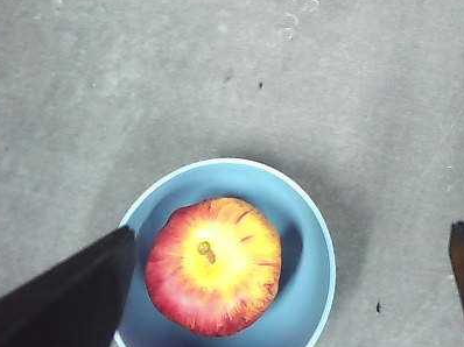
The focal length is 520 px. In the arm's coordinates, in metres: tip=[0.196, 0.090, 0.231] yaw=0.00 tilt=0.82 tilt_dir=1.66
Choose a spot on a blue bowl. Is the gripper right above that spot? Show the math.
Blue bowl: at (313, 297)
Where the gripper would land: (321, 307)
Offset right in the image ≈ -0.005 m
Offset up in the image ≈ 0.006 m
Image right, in the arm's axes = (cos(yaw), sin(yaw)) = (cos(0.00), sin(0.00)) = (1.000, 0.000)
Image up, in the arm's axes = (-sin(yaw), cos(yaw)) = (0.000, 1.000)
Move = offset right × image right + offset up × image up = -0.005 × (1.000, 0.000) + 0.006 × (0.000, 1.000) = (-0.005, 0.006) m
Goal = tip + move = (0.196, 0.090) + (-0.005, 0.006) = (0.191, 0.096) m
Length of the move = √((-0.005)² + 0.006²) = 0.008 m
Lined up (within 0.02 m)? 0.008 < 0.02, so yes
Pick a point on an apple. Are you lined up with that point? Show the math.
Apple: at (215, 264)
Where the gripper would land: (321, 307)
Offset right in the image ≈ -0.053 m
Offset up in the image ≈ 0.019 m
Image right, in the arm's axes = (cos(yaw), sin(yaw)) = (cos(0.00), sin(0.00)) = (1.000, 0.000)
Image up, in the arm's axes = (-sin(yaw), cos(yaw)) = (0.000, 1.000)
Move = offset right × image right + offset up × image up = -0.053 × (1.000, 0.000) + 0.019 × (0.000, 1.000) = (-0.053, 0.019) m
Goal = tip + move = (0.196, 0.090) + (-0.053, 0.019) = (0.143, 0.109) m
Length of the move = √((-0.053)² + 0.019²) = 0.056 m
Lined up (within 0.02 m)? 0.056 ≥ 0.02, so no
